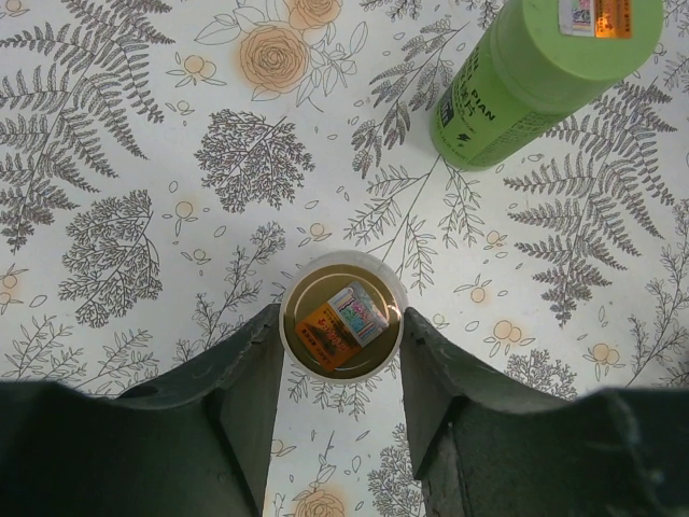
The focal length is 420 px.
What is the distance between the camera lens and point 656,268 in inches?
9.67

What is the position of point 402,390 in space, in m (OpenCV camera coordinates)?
(0.031, 0.070, 0.228)

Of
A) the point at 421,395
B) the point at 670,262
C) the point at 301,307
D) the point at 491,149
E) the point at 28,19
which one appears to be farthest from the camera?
the point at 670,262

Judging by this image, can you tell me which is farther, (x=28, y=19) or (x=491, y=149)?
(x=28, y=19)

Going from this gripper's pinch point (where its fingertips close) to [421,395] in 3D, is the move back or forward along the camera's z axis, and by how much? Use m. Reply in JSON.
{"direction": "back", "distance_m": 0.045}

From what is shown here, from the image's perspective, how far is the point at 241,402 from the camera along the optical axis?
87 mm

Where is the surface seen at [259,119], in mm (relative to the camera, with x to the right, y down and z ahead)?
(-48, -79, 232)

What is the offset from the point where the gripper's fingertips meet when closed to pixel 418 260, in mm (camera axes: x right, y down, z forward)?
(42, -21, 85)

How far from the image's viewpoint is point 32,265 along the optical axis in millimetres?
217

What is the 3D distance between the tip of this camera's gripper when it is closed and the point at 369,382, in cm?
9.2

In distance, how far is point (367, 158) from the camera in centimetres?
23.6

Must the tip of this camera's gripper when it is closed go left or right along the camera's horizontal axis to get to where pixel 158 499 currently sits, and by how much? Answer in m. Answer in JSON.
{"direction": "left", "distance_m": 0.024}

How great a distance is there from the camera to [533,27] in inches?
5.27

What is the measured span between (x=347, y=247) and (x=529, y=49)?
0.128 m

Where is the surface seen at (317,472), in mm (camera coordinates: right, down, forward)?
(-15, 112, 222)

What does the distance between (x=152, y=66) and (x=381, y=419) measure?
0.231m

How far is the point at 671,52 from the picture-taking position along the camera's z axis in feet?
0.839

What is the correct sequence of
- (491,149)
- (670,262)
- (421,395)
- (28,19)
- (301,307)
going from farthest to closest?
(670,262) > (28,19) > (491,149) > (301,307) > (421,395)

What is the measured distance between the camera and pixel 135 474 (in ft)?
0.166

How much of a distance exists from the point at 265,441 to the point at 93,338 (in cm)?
15.0

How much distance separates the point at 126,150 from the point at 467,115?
0.178 m

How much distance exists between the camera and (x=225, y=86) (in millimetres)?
232

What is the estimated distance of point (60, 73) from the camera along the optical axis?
0.225 m

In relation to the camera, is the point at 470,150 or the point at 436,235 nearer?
the point at 470,150

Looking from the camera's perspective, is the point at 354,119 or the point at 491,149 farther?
the point at 354,119

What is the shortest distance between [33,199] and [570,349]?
0.305m

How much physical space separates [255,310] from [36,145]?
147mm
